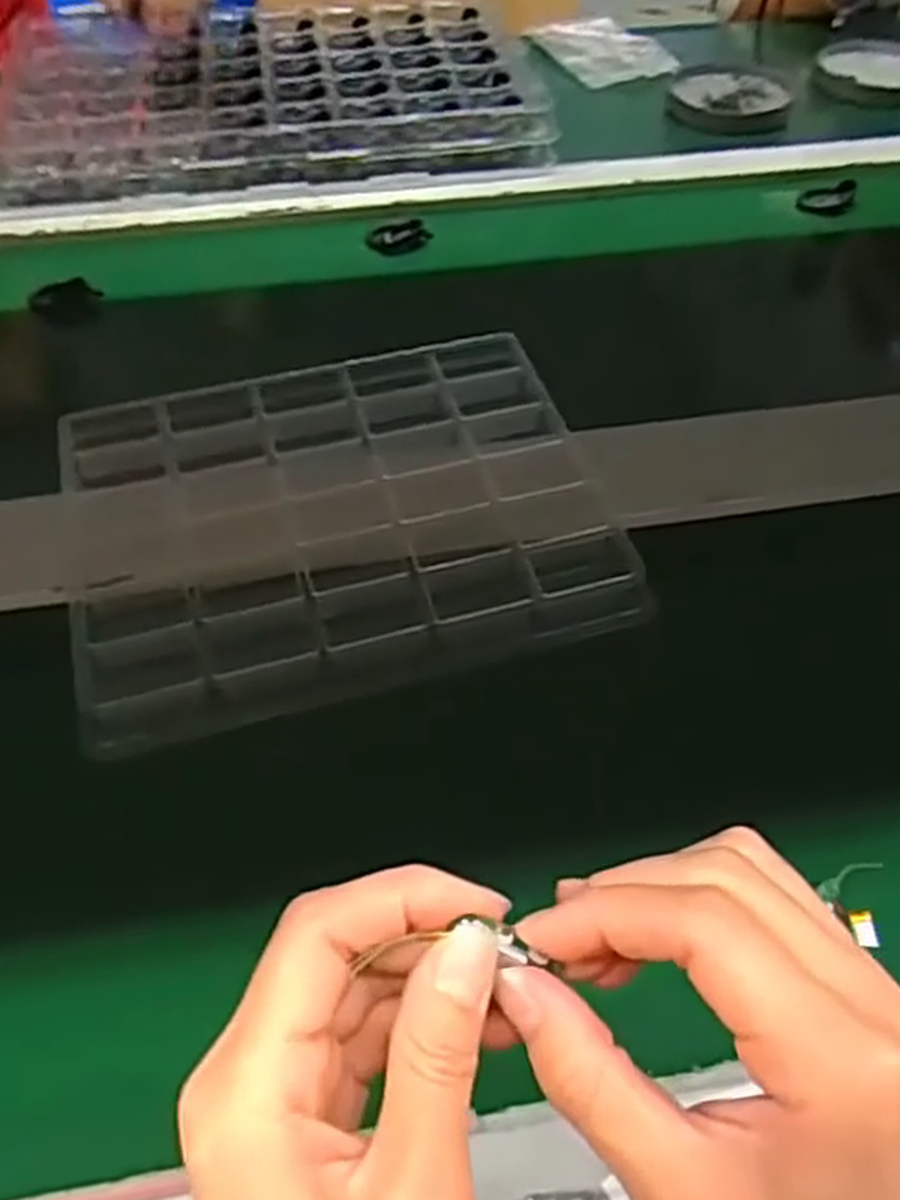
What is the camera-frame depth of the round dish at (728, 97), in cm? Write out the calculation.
Edge pixels: (665, 96), (793, 102)
True span across the line of sight ≈ 12.1 cm
Apparent span = √((793 - 665)² + (102 - 96)²) = 128 px
Focal length ≈ 1020 px
Depth = focal length × true span / apparent span = 1020 × 12.1 / 128 = 96.4 cm
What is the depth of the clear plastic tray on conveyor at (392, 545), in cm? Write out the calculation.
Edge pixels: (73, 687), (636, 548)
True span across the line of sight ≈ 33.6 cm
Apparent span = √((636 - 73)² + (687 - 548)²) = 580 px
Depth = focal length × true span / apparent span = 1020 × 33.6 / 580 = 59.1 cm
